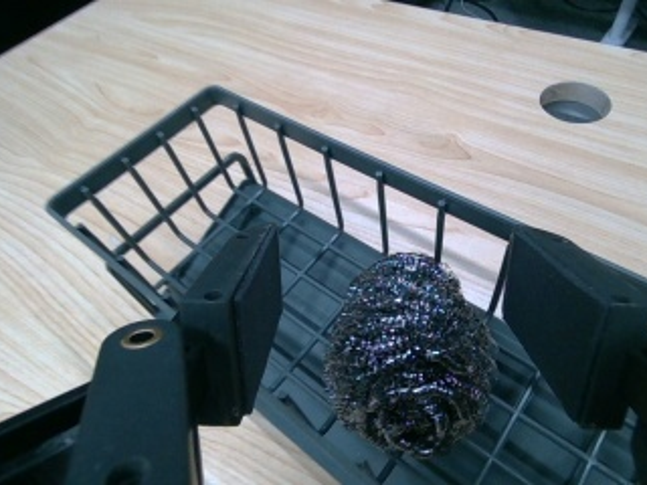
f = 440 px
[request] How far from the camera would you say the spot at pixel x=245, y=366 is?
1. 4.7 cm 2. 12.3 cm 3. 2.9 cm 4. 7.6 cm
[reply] 4
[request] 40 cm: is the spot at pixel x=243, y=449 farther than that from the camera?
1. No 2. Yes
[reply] 1
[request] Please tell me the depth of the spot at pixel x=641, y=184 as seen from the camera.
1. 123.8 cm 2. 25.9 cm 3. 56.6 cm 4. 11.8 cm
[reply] 2
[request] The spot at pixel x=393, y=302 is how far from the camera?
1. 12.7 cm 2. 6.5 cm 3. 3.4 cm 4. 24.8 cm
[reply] 1
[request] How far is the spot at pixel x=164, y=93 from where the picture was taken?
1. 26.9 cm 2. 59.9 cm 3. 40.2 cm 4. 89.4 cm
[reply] 3
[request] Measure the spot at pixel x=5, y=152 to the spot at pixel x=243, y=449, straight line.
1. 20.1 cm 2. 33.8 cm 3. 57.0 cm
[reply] 2
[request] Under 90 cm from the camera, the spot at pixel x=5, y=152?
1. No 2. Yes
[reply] 2
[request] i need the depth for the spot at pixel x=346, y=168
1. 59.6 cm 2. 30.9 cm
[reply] 2
